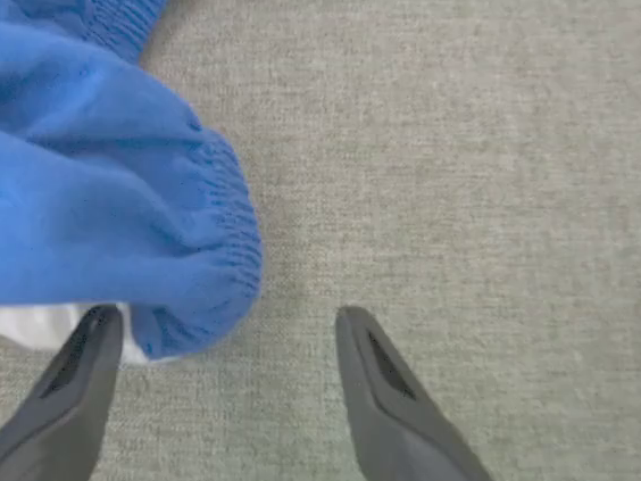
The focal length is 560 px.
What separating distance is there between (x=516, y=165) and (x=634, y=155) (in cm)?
3.1

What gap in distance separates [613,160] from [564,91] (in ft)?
0.074

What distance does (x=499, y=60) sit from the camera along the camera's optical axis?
0.539 feet

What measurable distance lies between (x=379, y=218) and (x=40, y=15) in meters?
0.096

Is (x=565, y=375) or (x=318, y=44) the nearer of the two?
(x=565, y=375)

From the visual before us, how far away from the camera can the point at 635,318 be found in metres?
0.140

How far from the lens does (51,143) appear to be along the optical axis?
0.109 meters

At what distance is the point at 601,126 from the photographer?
0.159 m

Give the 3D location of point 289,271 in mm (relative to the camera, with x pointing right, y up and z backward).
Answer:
(-8, -7, -136)

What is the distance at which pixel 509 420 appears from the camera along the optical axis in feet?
0.421

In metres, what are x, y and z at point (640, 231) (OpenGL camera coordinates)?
(0.077, 0.002, -0.148)

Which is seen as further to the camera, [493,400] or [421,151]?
[421,151]

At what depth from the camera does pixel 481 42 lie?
0.166m

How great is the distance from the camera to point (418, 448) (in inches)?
3.06

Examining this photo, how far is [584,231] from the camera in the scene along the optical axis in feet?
0.481

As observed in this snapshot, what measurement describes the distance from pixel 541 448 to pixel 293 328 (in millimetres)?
61

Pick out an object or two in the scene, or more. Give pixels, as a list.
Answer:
- elastic waistband (234,229)
